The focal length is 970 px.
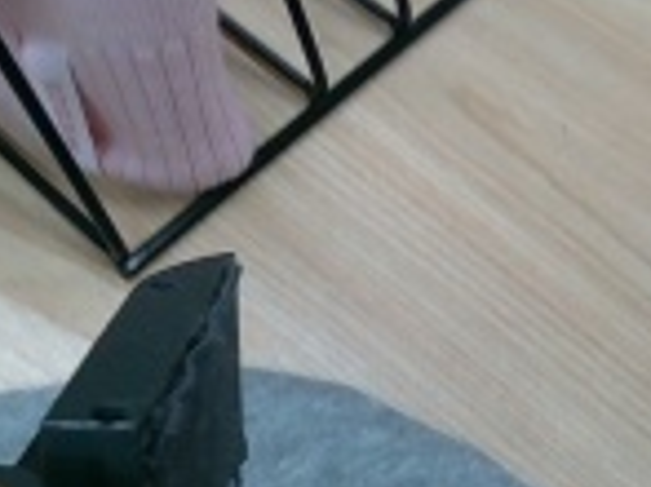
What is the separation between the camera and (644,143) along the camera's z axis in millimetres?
240

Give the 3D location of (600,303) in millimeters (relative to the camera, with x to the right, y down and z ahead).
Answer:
(64, 14, 219)

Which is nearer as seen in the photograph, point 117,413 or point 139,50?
point 117,413

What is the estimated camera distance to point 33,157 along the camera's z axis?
231 millimetres

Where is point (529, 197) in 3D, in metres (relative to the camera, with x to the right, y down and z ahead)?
(0.050, -0.011, 0.232)

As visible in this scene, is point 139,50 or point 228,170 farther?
point 228,170

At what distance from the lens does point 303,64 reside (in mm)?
247

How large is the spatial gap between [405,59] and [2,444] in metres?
0.134

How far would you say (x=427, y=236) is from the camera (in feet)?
0.740

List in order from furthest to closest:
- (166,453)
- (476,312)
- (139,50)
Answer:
(476,312) > (139,50) > (166,453)

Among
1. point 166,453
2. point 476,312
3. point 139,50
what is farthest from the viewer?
point 476,312

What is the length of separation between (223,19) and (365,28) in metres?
0.037

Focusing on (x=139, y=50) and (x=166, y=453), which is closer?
(x=166, y=453)

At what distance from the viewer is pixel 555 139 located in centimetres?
24.0

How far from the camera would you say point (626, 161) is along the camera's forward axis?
0.237m

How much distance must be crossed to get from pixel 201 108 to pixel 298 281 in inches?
1.75

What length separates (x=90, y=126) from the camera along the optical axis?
206 millimetres

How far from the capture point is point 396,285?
8.63 inches

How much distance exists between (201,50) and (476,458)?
99mm

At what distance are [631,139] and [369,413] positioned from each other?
0.102 metres

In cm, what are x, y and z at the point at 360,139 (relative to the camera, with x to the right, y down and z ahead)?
(0.9, -2.6, 23.7)

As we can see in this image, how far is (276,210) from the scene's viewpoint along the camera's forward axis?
227 millimetres

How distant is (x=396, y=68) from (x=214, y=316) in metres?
0.165
